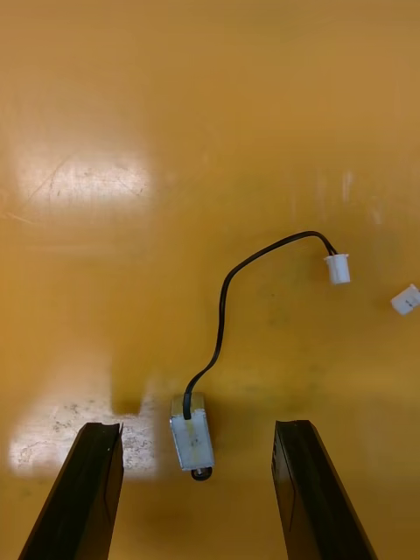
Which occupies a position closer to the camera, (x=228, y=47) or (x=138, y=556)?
(x=228, y=47)

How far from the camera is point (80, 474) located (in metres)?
0.080

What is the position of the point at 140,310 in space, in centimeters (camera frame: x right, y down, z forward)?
(-1.9, 1.2, 10.7)

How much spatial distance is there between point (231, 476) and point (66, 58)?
0.141 metres

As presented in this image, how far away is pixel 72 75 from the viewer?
0.309 feet

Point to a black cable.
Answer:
[223, 302]

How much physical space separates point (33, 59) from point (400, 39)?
99mm

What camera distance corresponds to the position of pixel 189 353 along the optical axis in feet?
0.360

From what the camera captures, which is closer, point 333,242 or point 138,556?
point 333,242

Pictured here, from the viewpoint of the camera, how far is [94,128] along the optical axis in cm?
9.7

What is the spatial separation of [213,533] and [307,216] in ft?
0.384

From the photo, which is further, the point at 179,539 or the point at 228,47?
the point at 179,539

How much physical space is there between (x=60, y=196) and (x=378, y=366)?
4.39 inches

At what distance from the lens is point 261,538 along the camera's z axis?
4.88 inches

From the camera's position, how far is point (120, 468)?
98 mm

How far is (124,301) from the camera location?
0.106m

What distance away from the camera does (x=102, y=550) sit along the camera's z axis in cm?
8.1

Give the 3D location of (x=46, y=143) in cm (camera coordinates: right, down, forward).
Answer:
(-4.4, -3.7, 9.8)

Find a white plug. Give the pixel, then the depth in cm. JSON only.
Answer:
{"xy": [336, 269], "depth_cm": 9.7}
